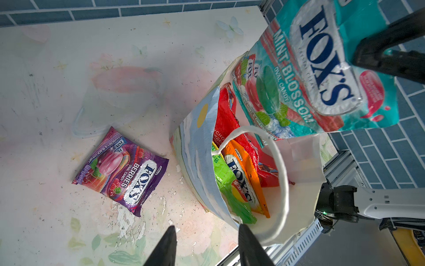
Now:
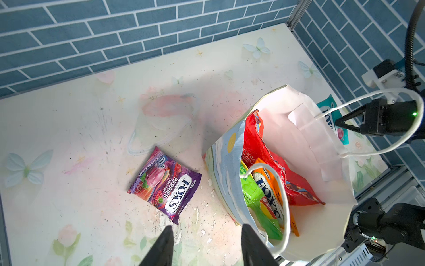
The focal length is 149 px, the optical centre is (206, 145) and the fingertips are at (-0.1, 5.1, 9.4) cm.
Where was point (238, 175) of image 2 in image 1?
[209, 152]
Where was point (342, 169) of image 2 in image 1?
[312, 148]
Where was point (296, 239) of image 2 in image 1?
[268, 221]
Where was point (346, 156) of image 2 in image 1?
[317, 134]
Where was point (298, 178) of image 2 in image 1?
[270, 159]
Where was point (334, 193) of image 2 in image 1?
[304, 173]
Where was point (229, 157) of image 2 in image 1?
[199, 133]
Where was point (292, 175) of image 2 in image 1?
[264, 155]
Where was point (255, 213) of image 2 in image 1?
[226, 197]
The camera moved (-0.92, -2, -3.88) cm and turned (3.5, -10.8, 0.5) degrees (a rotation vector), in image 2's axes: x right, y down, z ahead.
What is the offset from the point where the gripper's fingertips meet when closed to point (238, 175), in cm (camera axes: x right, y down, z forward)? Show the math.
Same point in image 1: (209, 152)
Lens distortion: small, but non-square pixels can throw off triangulation
Depth ≈ 19.6 cm
Right of the camera ≈ 4.1 cm
Down from the camera ≈ 3.7 cm
From the fingertips = (right, down, depth) − fingertips = (4.1, 3.7, 19.6) − (-0.1, 5.1, 9.4) = (4.2, -1.4, 10.2) cm
If I closed now, would that point be between the fingertips? no
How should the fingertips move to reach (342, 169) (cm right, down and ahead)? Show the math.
Same point in image 1: (312, 148)
Lens distortion: small
Without the rotation = (312, 148) rotated by (-3.5, 10.8, -0.5) degrees = (362, 157)
Shift in x = 362 − 342 = 20 px
Pixels from centre = 362 − 206 = 156 px
Depth = (focal length × move right − pixels from centre × move ahead) ÷ shift = (149 × (-0.92) − 156 × (-3.88)) ÷ 20 = (-137.08 − (-605.28)) ÷ 20 = 468.2 ÷ 20 = 23.4 cm
Right of the camera ≈ 21.4 cm
Down from the camera ≈ 3.6 cm
From the fingertips = (right, down, depth) − fingertips = (21.4, 3.6, 23.4) − (-0.1, 5.1, 9.4) = (21.5, -1.5, 14.0) cm
If I closed now, would that point be between the fingertips? no
